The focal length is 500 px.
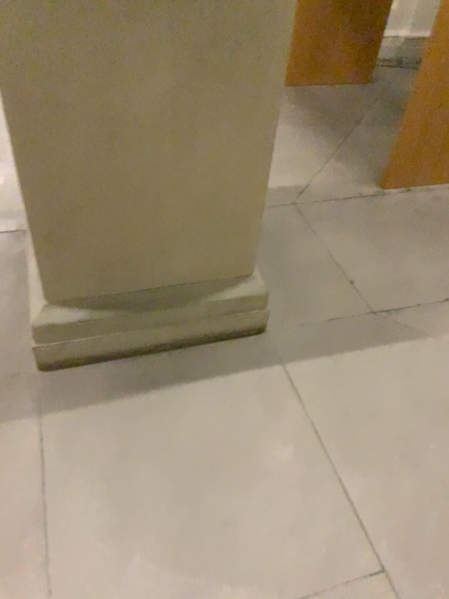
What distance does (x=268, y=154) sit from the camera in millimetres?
1484

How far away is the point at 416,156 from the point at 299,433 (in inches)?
72.5

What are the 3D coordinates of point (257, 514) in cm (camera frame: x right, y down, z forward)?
(9, 62, 139)

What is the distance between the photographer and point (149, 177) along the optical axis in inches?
55.6

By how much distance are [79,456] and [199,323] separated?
602 mm

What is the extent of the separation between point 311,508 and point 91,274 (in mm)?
964

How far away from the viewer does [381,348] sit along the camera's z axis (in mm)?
1916

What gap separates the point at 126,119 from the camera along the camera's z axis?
1279 mm

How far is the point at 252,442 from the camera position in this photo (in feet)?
5.14

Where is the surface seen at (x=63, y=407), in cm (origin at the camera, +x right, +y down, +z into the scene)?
(-52, 37, 160)

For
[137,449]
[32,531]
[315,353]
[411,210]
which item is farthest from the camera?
[411,210]

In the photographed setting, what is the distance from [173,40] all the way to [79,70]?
0.23 metres

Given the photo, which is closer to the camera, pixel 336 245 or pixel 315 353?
pixel 315 353

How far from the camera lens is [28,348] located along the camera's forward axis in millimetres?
1792

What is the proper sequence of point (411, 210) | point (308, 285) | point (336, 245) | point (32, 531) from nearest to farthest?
point (32, 531) < point (308, 285) < point (336, 245) < point (411, 210)

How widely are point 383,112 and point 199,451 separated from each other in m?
3.12

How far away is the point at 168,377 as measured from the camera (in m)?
1.73

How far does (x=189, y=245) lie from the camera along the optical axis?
1.62 m

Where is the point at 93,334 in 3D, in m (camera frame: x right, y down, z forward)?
(-0.44, 0.14, 1.68)

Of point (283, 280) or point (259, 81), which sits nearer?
point (259, 81)

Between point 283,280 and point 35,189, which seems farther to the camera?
point 283,280

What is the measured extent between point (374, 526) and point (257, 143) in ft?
3.75

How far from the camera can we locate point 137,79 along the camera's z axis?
1217mm
